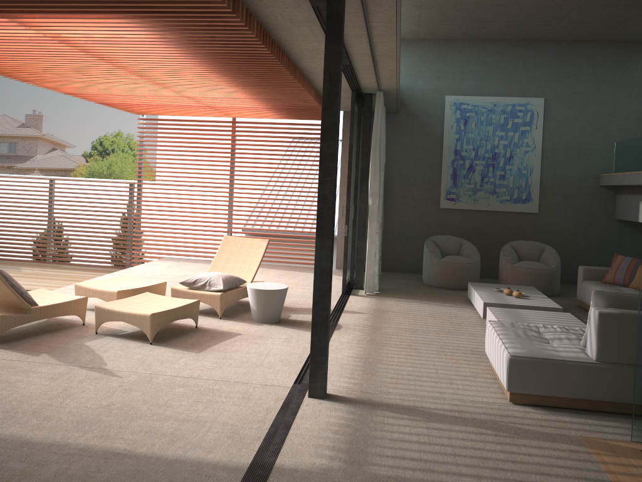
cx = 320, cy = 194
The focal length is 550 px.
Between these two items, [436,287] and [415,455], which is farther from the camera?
[436,287]

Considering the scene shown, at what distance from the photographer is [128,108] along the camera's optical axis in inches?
392

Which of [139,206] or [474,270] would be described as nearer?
[474,270]

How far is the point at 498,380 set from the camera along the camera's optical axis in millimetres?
4501

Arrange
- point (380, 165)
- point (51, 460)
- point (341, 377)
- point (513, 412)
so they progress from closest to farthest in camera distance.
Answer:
point (51, 460), point (513, 412), point (341, 377), point (380, 165)

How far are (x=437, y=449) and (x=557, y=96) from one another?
811 cm

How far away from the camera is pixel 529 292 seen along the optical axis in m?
7.36

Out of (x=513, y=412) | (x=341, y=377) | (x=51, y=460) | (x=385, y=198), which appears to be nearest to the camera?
(x=51, y=460)

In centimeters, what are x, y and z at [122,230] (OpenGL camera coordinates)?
(-397, -71, -1107)

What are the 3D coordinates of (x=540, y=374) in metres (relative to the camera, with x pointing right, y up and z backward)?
(1.58, -1.30, -3.99)

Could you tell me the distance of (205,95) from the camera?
8.03m

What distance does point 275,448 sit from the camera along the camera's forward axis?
10.5ft

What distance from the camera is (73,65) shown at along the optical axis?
20.6ft

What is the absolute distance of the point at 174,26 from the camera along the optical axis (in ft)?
14.7

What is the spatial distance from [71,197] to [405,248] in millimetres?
6741

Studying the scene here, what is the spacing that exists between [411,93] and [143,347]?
6914mm

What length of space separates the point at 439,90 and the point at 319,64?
13.9 feet

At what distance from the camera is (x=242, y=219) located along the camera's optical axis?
1073 cm

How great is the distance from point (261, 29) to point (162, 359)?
2.98m

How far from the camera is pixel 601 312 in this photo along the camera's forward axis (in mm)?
3951

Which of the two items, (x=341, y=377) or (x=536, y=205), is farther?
(x=536, y=205)

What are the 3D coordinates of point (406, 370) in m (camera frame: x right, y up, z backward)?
(0.73, -1.50, -4.72)

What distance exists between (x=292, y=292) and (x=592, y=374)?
4.70m
